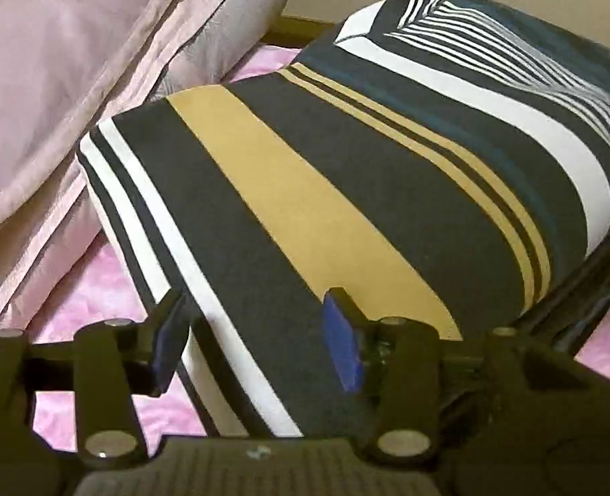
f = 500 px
### Looking at this photo, is the mauve folded quilt seen at (34, 100) or the striped garment seen at (375, 181) farther from where the picture was taken?
the mauve folded quilt

### Looking at this photo, is the spot at (568, 381) or the spot at (562, 272) farther from where the picture was taken?
the spot at (562, 272)

### Looking at this photo, is the spot at (289, 331) or the spot at (426, 344) farther from where the picture was taken?
the spot at (289, 331)

### Looking at this photo, is the spot at (26, 161) or the spot at (222, 401) farther from where the picture was taken?
the spot at (26, 161)

### Next, the distance between the spot at (222, 401) and the striped garment seen at (375, 181). (Unit: inches) No need to be exact. Spell it out.
four inches

### Depth to the spot at (264, 96), please. (Unit: inches) No need to be exact. Spell it out.
ten inches

